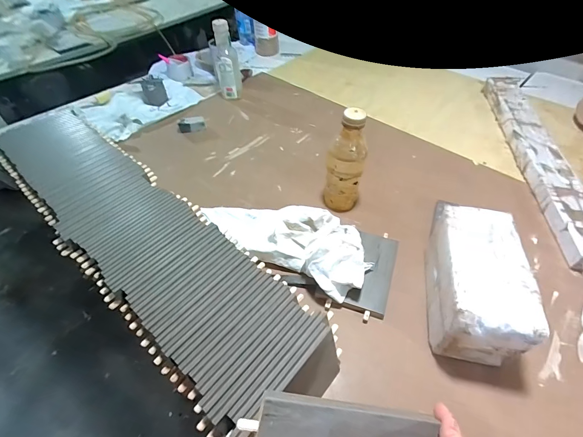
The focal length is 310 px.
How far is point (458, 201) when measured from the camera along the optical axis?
2.244 feet

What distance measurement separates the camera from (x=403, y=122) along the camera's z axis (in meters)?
0.86

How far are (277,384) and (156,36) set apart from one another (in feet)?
5.45

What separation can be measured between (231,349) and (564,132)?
3.225ft

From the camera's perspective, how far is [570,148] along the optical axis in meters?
0.77

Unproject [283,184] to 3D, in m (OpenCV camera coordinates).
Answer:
(-0.017, -0.077, 0.712)

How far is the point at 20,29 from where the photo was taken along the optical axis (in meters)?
1.26

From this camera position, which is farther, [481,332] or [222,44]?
[222,44]

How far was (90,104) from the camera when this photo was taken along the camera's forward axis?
98.3cm

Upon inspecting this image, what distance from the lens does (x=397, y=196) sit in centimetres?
69.4

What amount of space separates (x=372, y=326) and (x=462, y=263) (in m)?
0.17

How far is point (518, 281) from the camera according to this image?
39.6cm

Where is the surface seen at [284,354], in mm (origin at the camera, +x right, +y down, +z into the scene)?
(-8, 158, 360)

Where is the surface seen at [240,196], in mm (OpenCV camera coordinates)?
(-110, -48, 688)

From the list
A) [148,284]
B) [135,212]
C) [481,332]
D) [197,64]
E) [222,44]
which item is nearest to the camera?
[481,332]

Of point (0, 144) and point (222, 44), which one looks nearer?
point (0, 144)

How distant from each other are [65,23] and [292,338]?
1.71 meters

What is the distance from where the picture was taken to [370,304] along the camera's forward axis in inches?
19.74

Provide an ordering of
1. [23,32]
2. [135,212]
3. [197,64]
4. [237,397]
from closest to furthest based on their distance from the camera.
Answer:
[237,397], [135,212], [197,64], [23,32]

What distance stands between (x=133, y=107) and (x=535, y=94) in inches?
50.02

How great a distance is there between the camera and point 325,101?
37.00 inches

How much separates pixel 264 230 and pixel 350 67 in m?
0.80

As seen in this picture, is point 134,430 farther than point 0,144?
Yes
